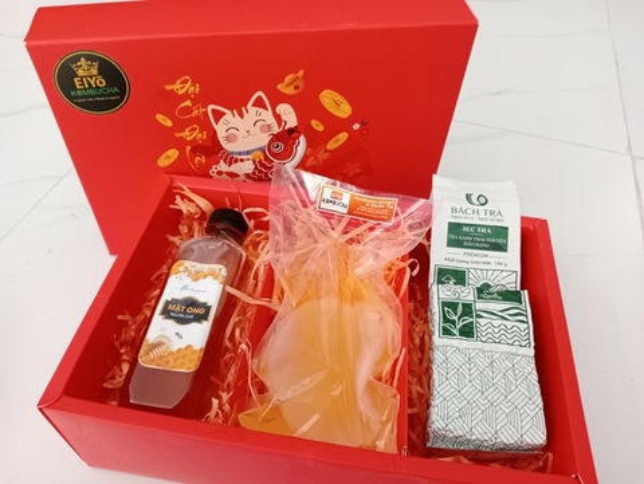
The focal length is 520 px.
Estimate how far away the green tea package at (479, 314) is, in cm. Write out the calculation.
Edge pixels: (491, 182), (486, 451)
Actual span ≈ 19.3 cm
Span in the image = sqrt((491 - 486)^2 + (451 - 182)^2) = 269 px
Distance from the camera = focal length * actual span / span in the image = 520 * 19.3 / 269 = 37.3 cm
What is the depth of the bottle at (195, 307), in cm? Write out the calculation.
Edge pixels: (230, 207), (152, 406)
Actual span ≈ 16.4 cm
Span in the image = sqrt((230 - 152)^2 + (406 - 207)^2) = 214 px
Distance from the camera = focal length * actual span / span in the image = 520 * 16.4 / 214 = 39.9 cm
